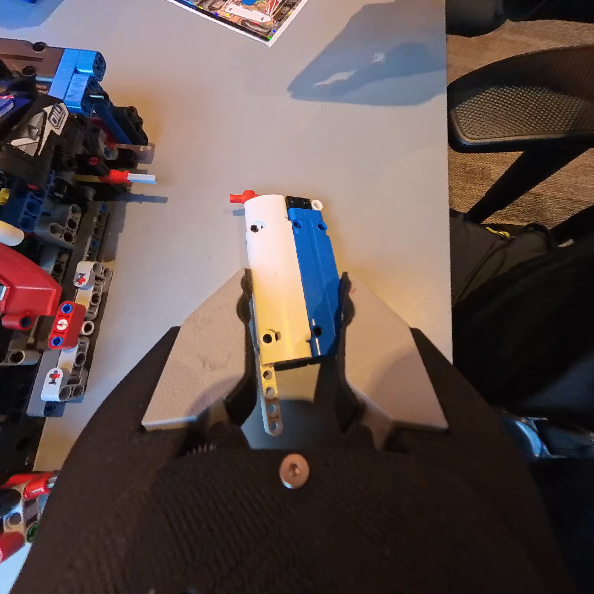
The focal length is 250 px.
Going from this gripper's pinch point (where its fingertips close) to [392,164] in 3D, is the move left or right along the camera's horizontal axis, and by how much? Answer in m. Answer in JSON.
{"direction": "right", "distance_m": 0.069}

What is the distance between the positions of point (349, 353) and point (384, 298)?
0.084 m

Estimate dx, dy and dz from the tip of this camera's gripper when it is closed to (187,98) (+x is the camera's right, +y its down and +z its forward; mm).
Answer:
(-80, -131, 31)

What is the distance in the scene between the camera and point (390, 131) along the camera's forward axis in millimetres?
185

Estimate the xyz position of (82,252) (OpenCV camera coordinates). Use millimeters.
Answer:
(-120, -25, 139)

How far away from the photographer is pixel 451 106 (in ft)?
0.669

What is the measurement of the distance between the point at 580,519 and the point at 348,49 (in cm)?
32.7

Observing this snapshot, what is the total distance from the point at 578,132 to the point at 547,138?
24mm

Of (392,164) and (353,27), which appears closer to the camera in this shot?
(392,164)

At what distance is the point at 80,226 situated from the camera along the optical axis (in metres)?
0.143

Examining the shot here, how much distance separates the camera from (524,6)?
18.2 centimetres

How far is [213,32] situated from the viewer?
0.654 ft

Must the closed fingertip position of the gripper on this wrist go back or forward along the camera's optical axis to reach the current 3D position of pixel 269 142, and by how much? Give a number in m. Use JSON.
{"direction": "forward", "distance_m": 0.025}

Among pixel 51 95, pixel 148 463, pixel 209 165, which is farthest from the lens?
pixel 209 165

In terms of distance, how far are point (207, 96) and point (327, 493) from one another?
242mm

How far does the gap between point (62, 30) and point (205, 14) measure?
4.32 inches

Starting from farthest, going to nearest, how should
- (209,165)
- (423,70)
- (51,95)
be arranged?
1. (423,70)
2. (209,165)
3. (51,95)

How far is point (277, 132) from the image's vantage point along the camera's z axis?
7.09 inches

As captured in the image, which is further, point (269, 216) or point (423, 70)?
point (423, 70)

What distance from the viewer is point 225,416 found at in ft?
0.222

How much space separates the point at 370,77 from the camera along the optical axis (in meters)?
0.197

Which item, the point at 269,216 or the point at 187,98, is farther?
the point at 187,98

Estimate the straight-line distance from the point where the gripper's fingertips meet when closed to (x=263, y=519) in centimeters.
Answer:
12.1

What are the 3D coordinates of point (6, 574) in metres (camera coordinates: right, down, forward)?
(-0.133, 0.127, 0.113)

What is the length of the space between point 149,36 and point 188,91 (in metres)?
0.063

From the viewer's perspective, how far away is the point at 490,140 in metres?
0.200

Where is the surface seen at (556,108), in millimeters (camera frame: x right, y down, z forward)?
(207, -151, 199)
